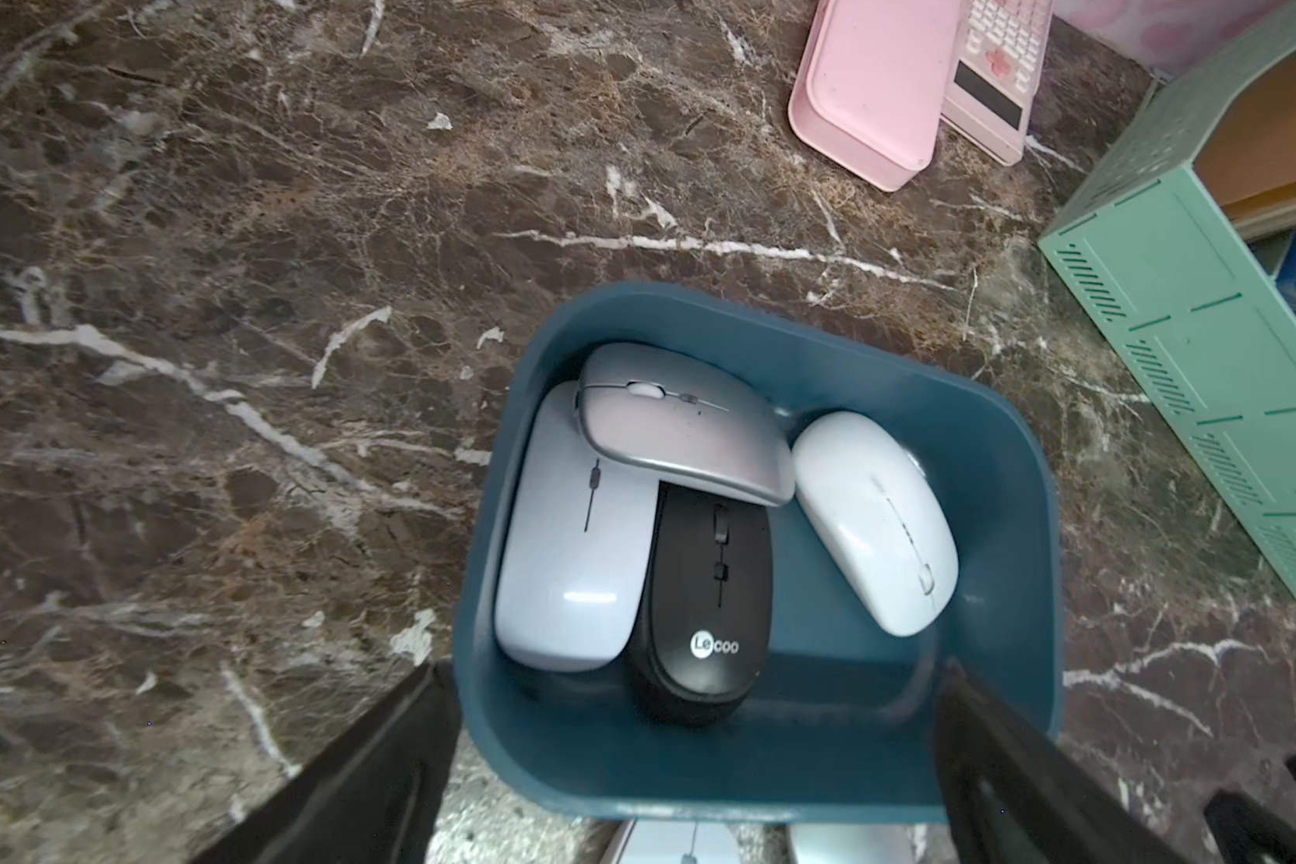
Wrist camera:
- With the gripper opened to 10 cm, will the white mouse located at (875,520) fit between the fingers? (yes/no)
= Yes.
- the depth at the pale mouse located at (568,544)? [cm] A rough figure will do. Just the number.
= 20
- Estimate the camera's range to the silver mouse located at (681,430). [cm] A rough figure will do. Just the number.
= 21
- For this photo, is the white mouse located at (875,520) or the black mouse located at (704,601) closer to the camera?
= black mouse
